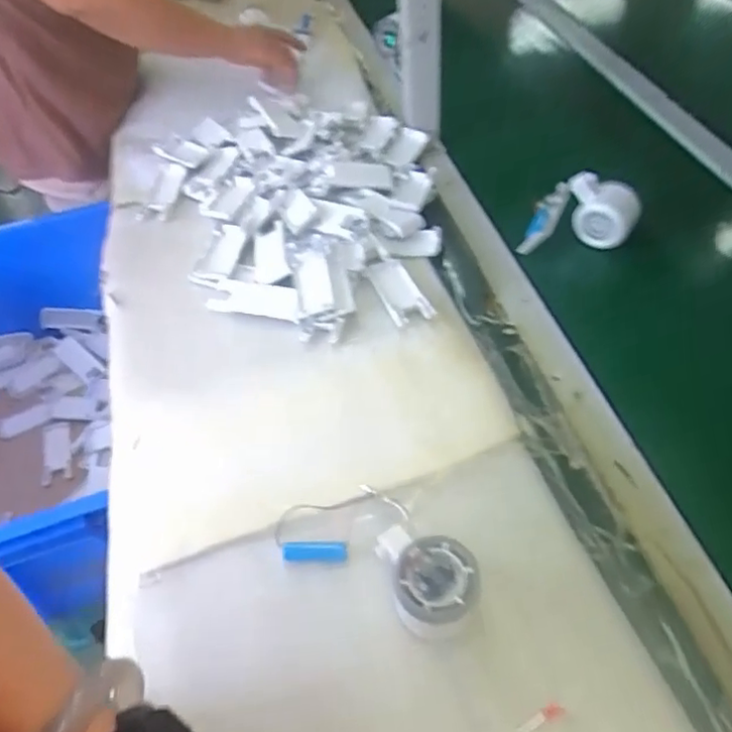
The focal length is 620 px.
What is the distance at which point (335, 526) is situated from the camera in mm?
501

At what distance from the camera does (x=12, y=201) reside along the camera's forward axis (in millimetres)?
2127

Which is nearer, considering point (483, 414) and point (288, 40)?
point (483, 414)

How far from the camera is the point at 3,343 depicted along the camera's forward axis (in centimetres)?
102.0

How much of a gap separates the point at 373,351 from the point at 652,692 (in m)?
0.36

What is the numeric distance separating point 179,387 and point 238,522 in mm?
169

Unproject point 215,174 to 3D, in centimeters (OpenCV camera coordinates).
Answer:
(-19.9, -25.2, 81.6)

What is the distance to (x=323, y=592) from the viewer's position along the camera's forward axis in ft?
1.53

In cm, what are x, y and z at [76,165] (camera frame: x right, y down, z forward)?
(-43.7, -30.1, 93.1)

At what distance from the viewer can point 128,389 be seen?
24.08 inches

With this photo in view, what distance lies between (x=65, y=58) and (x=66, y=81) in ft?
0.11

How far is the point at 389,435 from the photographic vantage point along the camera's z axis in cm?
54.4

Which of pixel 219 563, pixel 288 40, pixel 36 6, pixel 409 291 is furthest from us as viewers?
pixel 288 40

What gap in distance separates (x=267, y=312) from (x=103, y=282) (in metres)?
0.20

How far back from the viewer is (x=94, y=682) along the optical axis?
265 mm

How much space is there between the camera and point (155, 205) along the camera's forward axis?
788mm

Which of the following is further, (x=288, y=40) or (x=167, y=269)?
(x=288, y=40)

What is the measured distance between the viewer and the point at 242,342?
63.8cm

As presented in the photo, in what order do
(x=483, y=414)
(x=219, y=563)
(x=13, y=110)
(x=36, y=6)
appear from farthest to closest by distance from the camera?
(x=13, y=110) > (x=36, y=6) > (x=483, y=414) > (x=219, y=563)

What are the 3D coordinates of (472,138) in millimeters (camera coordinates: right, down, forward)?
(168, -359, 977)

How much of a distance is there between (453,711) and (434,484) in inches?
6.59

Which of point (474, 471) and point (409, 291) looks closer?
point (474, 471)

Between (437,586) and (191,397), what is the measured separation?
30.4 cm
